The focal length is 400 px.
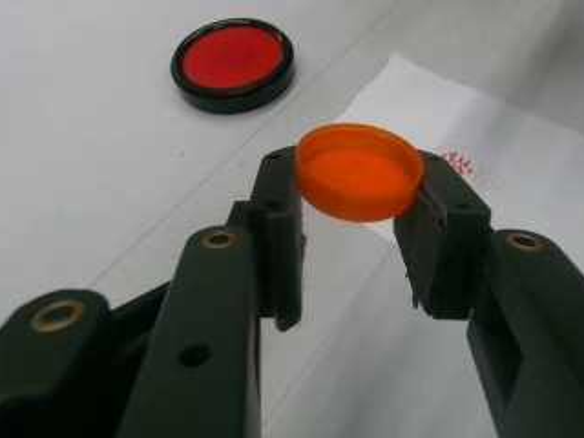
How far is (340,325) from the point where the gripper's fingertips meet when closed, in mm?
63

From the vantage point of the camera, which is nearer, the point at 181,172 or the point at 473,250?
the point at 473,250

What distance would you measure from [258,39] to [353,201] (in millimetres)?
190

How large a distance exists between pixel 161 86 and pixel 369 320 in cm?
17.8

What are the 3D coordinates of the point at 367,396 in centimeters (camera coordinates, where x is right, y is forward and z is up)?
(2.7, 13.6, -6.2)

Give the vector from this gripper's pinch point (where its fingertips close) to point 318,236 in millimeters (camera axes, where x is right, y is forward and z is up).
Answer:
(-2, 65, -12)

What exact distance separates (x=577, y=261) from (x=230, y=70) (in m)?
0.19

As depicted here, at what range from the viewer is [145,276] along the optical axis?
6.74 inches

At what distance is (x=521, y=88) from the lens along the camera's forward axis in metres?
0.20

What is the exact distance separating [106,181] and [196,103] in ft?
0.20

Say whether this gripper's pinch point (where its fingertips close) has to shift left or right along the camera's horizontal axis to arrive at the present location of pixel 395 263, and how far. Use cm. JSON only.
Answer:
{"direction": "right", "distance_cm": 2.9}

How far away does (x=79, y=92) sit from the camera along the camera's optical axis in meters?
0.24

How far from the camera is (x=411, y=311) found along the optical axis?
150 millimetres

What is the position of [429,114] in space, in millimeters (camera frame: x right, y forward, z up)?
(72, 203, 55)

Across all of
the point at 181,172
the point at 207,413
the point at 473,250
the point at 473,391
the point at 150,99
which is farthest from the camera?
the point at 150,99

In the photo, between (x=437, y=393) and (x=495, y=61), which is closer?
(x=437, y=393)

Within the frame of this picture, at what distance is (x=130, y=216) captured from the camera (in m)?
0.19

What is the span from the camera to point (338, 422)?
13.3 centimetres

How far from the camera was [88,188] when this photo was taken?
200 mm

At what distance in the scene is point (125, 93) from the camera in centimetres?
23.5

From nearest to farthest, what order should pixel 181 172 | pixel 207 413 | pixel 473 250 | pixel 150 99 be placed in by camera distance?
pixel 207 413 < pixel 473 250 < pixel 181 172 < pixel 150 99

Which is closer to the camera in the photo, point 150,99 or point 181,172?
point 181,172

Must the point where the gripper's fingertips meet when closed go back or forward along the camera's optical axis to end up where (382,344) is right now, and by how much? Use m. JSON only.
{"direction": "forward", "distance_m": 0.038}

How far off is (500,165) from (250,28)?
0.16 metres

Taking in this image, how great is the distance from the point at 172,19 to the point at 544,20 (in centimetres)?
24.0

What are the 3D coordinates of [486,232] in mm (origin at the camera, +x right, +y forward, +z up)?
(35, 69, -2)

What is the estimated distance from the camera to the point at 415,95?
0.21 m
